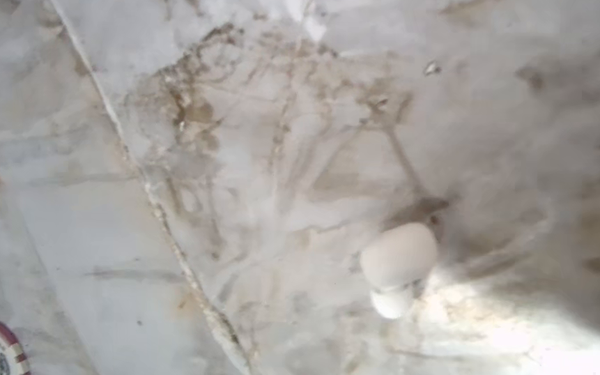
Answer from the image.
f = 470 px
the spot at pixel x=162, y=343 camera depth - 8.1 inches
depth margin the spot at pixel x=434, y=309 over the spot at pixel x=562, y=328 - 0.8 inches
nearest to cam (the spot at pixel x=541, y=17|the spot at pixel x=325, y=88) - the spot at pixel x=541, y=17
